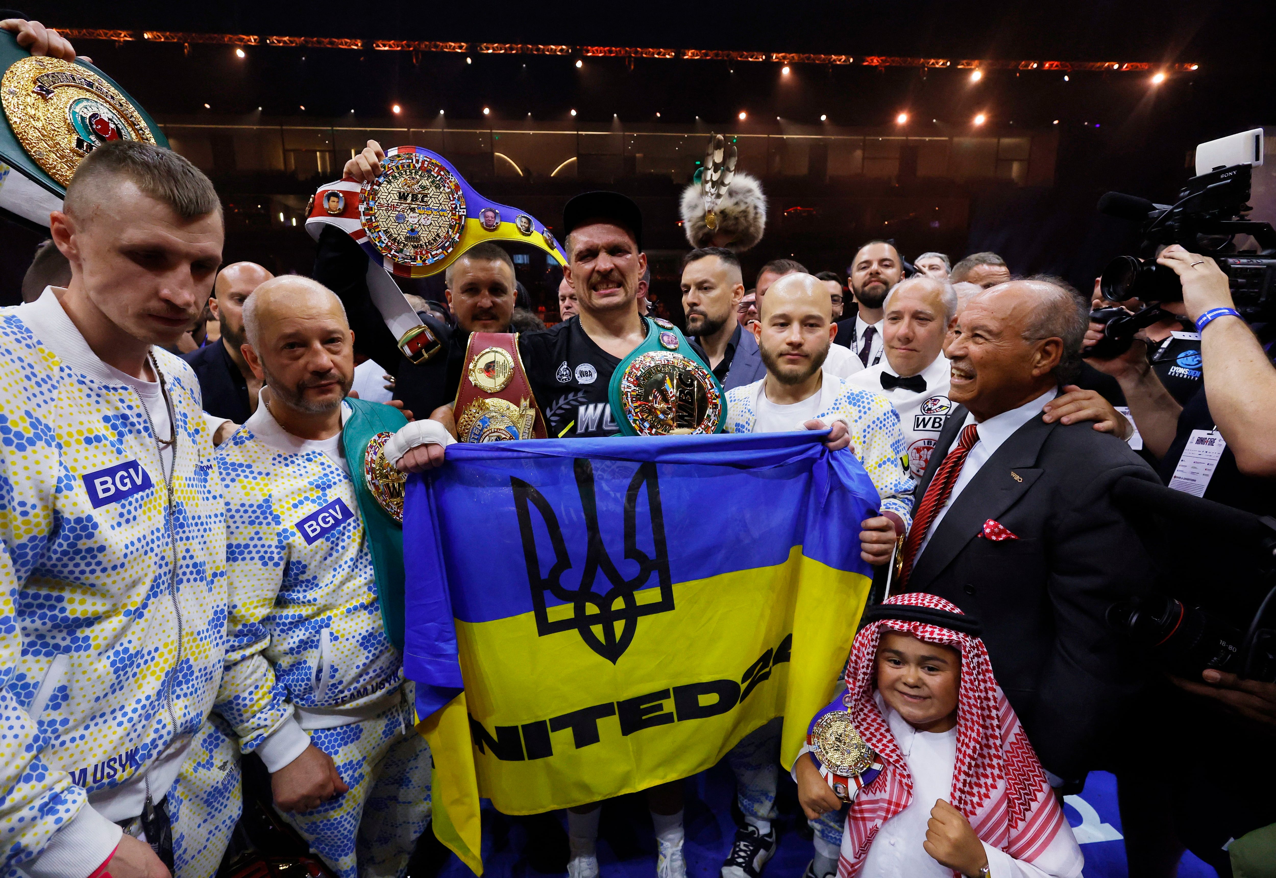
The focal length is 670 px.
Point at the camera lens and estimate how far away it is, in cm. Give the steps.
Location: (1177, 634)
Endpoints: (1108, 607), (1238, 661)
Apparent span = sqrt((1238 - 1108)**2 + (661 - 607)**2) = 141 px
Physical span ~ 22.8 cm
Distance = focal length * physical span / apparent span = 670 * 22.8 / 141 = 108.3 cm
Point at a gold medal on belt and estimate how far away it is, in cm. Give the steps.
Location: (414, 209)
Endpoints: (401, 152), (425, 264)
Apparent span = sqrt((425 - 401)**2 + (264 - 152)**2) = 115 px
Physical span ~ 23.7 cm
Distance = focal length * physical span / apparent span = 670 * 23.7 / 115 = 138.1 cm
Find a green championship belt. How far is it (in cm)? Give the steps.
Location: (379, 502)
Endpoints: (366, 402), (400, 650)
Apparent span = sqrt((400 - 366)**2 + (650 - 402)**2) = 250 px
Physical span ~ 46.6 cm
Distance = focal length * physical span / apparent span = 670 * 46.6 / 250 = 124.9 cm
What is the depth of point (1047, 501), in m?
1.21
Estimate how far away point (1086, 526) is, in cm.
116.4
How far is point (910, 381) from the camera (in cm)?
198.4
